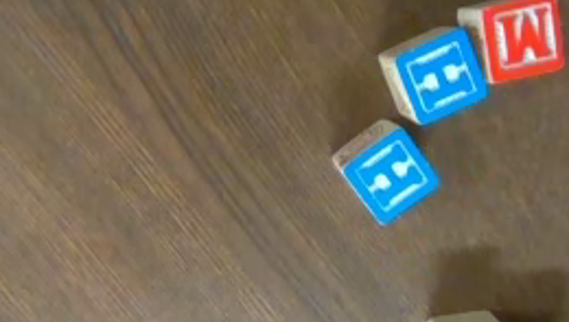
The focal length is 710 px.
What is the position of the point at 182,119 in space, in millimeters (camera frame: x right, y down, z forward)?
(-46, -18, 313)

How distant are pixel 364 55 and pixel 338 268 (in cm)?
9.7

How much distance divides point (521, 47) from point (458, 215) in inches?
3.27

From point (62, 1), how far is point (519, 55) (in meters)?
0.189

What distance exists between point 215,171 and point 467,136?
0.372ft

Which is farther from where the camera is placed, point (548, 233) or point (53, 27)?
point (548, 233)

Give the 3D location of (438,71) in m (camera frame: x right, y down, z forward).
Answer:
(0.060, -0.035, 0.288)

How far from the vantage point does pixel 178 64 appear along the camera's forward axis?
0.309 meters

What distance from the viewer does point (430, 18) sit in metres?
0.315

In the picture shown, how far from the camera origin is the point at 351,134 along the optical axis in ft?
1.054

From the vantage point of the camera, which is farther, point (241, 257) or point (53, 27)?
point (241, 257)

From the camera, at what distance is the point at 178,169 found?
1.041 ft

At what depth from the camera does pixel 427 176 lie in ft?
0.973

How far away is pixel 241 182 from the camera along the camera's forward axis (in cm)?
32.1

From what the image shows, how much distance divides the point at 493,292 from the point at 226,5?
0.594 feet

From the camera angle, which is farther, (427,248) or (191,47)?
(427,248)

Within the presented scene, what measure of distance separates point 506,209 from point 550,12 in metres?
0.092

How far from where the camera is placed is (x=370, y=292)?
336 millimetres

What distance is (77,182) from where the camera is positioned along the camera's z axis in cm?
31.4

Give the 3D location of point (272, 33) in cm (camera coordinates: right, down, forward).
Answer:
(-0.6, -5.4, 31.0)

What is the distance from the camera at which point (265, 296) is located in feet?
1.089
